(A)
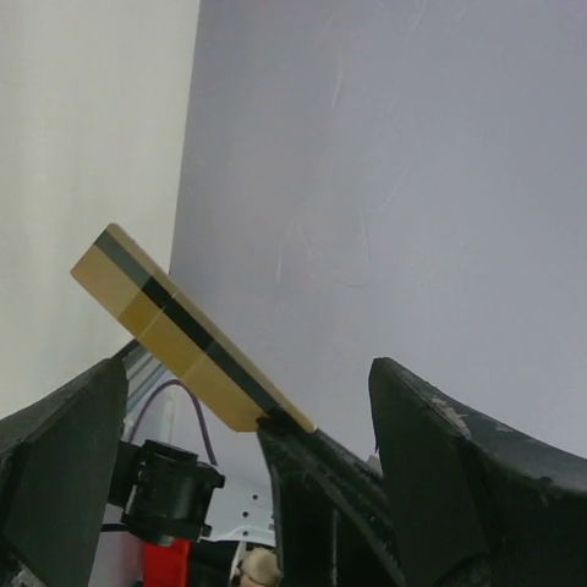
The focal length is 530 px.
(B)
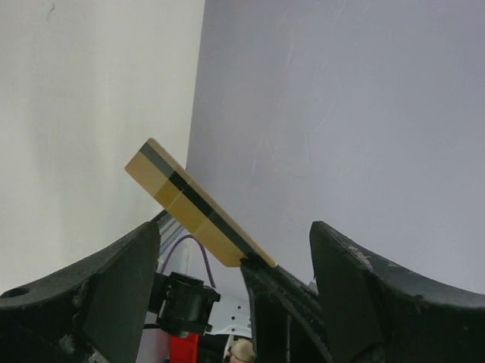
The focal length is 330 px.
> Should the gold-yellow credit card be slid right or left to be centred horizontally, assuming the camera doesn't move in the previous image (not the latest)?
right
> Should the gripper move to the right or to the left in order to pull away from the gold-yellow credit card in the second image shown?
right
